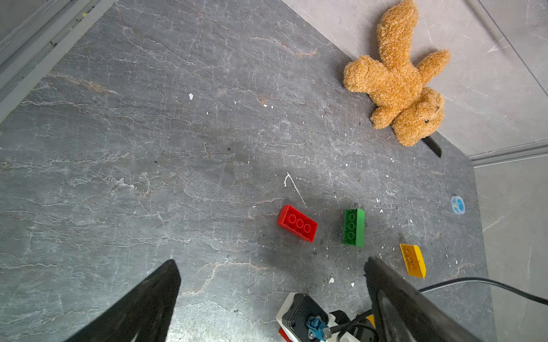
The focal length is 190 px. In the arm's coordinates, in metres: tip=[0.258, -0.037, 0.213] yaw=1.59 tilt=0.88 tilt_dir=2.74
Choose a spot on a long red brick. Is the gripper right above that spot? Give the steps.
Long red brick: pixel (297, 223)
Where the gripper would land: (209, 244)
Offset right in the picture ~ 0.133 m
Offset up in the picture ~ 0.027 m
Picture right, in the arm's axes = (cos(yaw), sin(yaw)) = (cos(1.59), sin(1.59)) = (-0.019, 1.000)
Picture up, in the arm's axes = (-sin(yaw), cos(yaw)) = (-1.000, -0.019)
Move = offset right * picture right + offset up * picture up = 0.133 * (-0.019, 1.000) + 0.027 * (-1.000, -0.019) = (-0.030, 0.132) m
Target = tip + move = (0.258, -0.037) + (-0.030, 0.132) = (0.228, 0.095) m
Distance to move = sqrt((-0.030)**2 + 0.132**2) = 0.135 m
Lined up (within 0.02 m)? 0.135 >= 0.02, so no
